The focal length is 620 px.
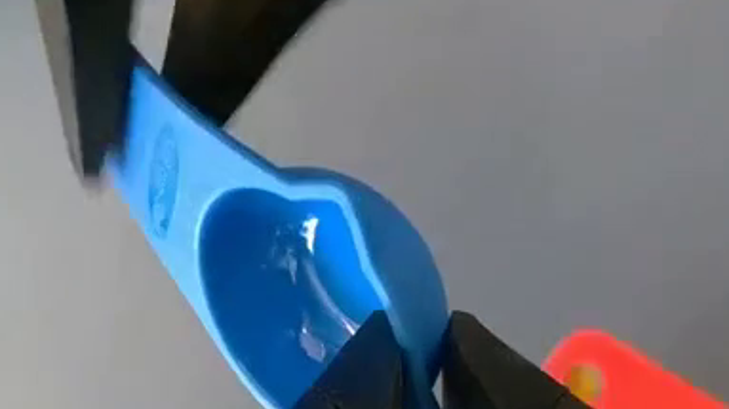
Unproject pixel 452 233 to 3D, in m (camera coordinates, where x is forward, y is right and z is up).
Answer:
(0.241, 0.034, -0.011)

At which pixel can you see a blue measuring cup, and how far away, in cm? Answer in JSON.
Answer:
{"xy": [301, 272], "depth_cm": 12.4}

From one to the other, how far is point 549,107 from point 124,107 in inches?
6.65

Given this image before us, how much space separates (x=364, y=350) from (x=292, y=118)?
190 millimetres

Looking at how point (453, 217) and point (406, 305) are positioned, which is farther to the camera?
point (453, 217)

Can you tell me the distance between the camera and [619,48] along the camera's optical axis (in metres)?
0.240

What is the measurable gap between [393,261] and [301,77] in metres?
0.185

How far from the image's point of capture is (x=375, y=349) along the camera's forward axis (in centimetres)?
8.7

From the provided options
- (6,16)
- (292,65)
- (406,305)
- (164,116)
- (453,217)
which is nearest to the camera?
(406,305)

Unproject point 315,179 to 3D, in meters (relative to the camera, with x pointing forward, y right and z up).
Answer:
(0.100, -0.008, 0.004)

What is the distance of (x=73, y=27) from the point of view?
0.104 meters

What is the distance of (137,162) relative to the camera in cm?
13.0

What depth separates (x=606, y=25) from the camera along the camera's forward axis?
0.796ft

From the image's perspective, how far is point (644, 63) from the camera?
237 mm

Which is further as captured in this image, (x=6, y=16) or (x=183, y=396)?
(x=6, y=16)

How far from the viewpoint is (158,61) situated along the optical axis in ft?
0.940

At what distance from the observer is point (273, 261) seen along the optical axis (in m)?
0.125

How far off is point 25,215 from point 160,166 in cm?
20.1
